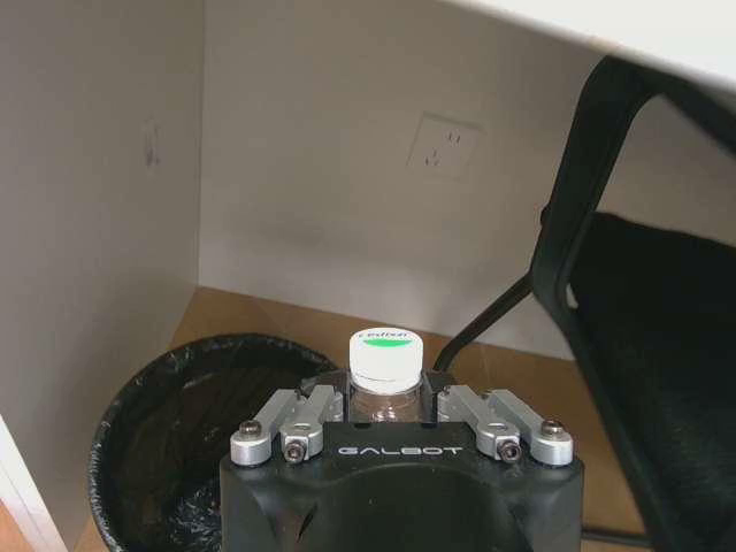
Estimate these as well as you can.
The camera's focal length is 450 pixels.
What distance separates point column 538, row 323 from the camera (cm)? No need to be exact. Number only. 91
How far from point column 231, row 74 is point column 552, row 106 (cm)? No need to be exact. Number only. 45
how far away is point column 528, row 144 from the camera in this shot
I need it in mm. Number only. 666
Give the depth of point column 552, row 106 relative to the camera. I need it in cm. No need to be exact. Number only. 63
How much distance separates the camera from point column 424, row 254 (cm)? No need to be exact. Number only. 79
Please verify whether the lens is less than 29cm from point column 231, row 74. no
